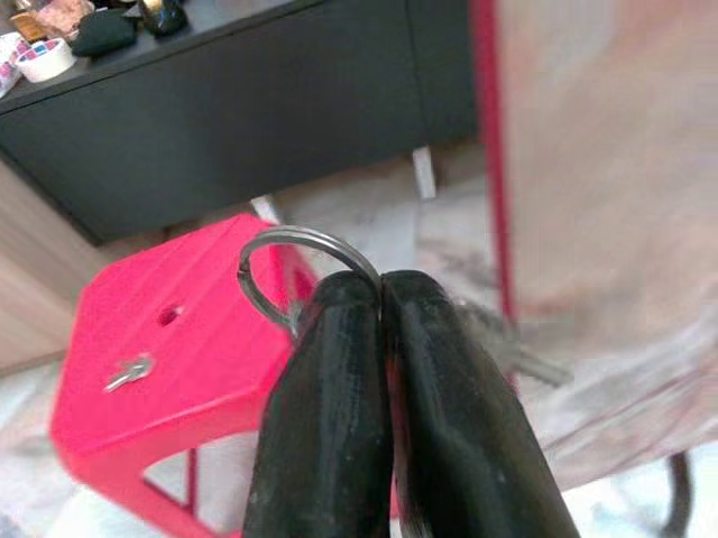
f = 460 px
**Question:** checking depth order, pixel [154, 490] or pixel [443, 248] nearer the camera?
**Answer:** pixel [154, 490]

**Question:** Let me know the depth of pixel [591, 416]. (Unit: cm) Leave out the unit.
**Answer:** 31.6

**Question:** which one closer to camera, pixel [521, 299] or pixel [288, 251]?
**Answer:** pixel [521, 299]

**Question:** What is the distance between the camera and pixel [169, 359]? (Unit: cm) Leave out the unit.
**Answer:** 45.3

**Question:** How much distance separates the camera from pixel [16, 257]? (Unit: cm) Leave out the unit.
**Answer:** 81.4

